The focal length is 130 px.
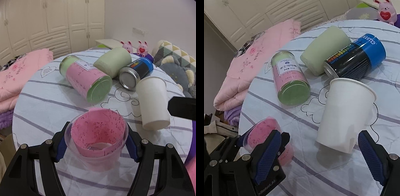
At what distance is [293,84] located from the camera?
0.222 meters

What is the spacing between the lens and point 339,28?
219 millimetres

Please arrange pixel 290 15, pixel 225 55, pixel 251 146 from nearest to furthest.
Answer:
1. pixel 251 146
2. pixel 290 15
3. pixel 225 55

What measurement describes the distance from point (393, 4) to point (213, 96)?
3.244 m

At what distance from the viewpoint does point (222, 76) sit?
2.604 meters

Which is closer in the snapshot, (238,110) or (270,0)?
(238,110)

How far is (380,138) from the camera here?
0.483 feet

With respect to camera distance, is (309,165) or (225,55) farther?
(225,55)

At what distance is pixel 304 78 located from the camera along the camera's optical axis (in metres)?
0.238

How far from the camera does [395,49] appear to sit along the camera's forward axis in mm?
206

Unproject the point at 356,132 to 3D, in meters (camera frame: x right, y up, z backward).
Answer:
(0.066, -0.043, -0.139)

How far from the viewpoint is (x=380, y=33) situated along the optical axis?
0.826 feet

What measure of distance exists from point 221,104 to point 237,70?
0.362m

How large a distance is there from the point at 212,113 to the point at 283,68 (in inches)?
99.32

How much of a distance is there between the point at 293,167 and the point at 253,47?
1271 mm

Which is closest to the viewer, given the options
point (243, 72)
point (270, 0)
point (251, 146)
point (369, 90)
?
point (369, 90)

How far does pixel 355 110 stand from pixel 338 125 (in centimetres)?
2.6

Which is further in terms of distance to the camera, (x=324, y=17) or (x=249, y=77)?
(x=324, y=17)

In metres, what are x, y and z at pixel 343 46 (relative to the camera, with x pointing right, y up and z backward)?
(0.079, 0.102, -0.225)

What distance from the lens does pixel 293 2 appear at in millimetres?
1425

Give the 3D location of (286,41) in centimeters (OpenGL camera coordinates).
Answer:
(-13.4, 45.5, -94.8)

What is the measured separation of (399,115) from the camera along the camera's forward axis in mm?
146

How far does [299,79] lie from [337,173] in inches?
6.55
